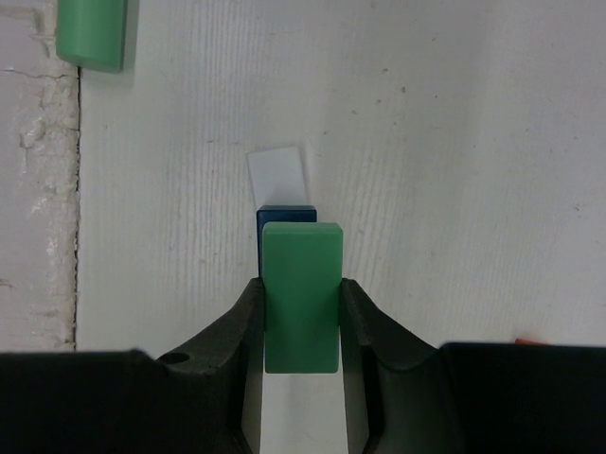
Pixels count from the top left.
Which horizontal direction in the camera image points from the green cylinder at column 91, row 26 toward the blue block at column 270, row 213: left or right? Right
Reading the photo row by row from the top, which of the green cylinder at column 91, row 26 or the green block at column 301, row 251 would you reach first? The green cylinder
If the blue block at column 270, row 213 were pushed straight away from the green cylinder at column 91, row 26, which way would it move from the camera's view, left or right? Right
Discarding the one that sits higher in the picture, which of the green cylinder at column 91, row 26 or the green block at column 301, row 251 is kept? The green block
